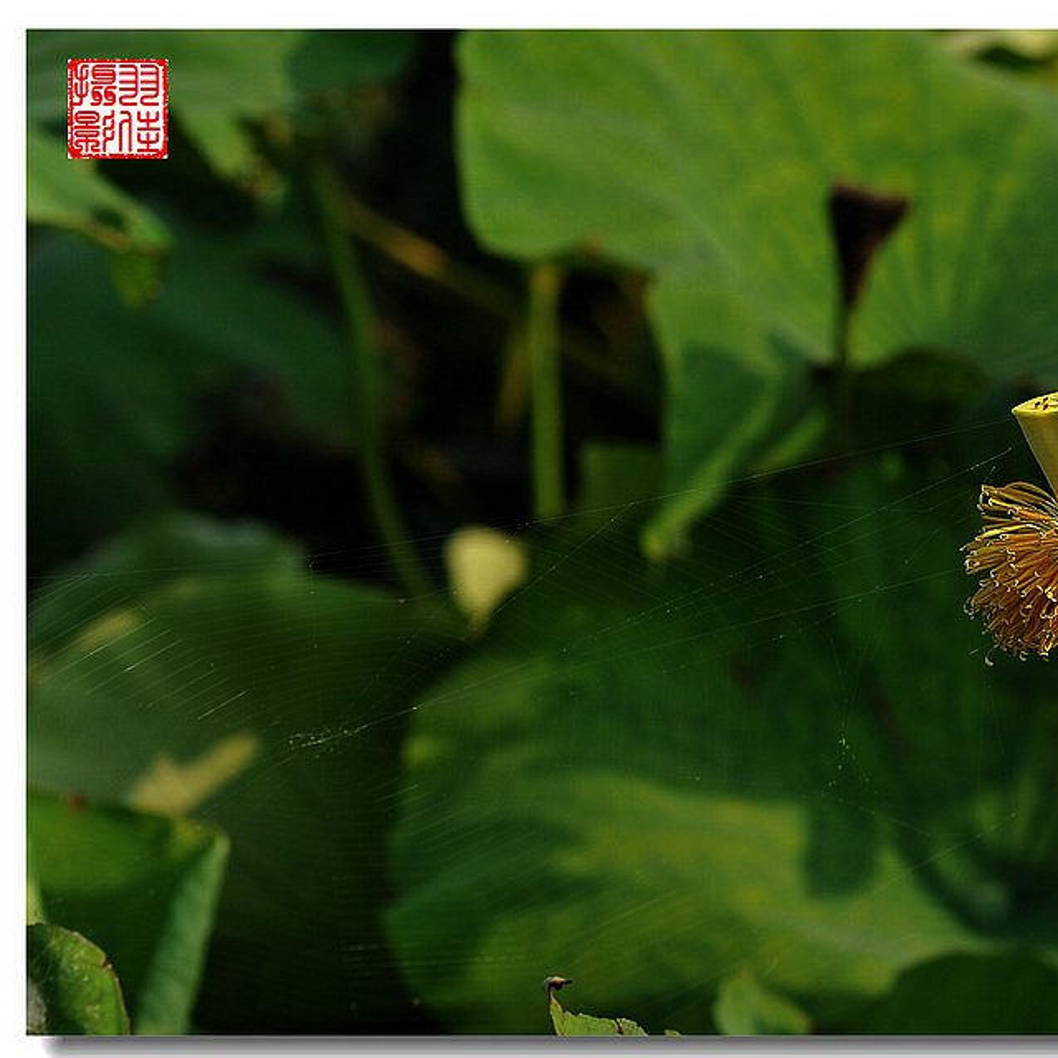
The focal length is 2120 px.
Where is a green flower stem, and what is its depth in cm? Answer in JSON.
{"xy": [364, 379], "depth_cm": 99.5}
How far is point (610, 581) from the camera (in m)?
0.73
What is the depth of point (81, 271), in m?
1.01
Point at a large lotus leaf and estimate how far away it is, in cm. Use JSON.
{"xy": [774, 776], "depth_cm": 81.9}
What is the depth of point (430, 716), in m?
0.81
